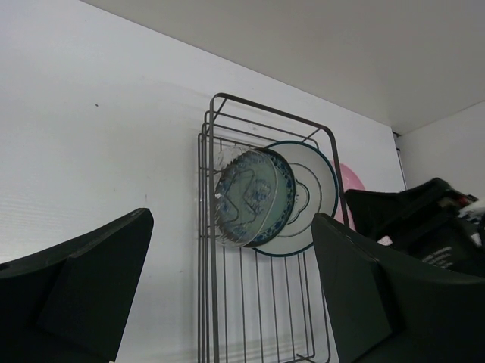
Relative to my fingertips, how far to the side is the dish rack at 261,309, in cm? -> right 3.7cm
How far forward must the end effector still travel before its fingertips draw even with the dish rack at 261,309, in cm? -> 6.7cm
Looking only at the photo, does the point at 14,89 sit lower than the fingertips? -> no
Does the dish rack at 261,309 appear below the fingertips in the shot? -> yes
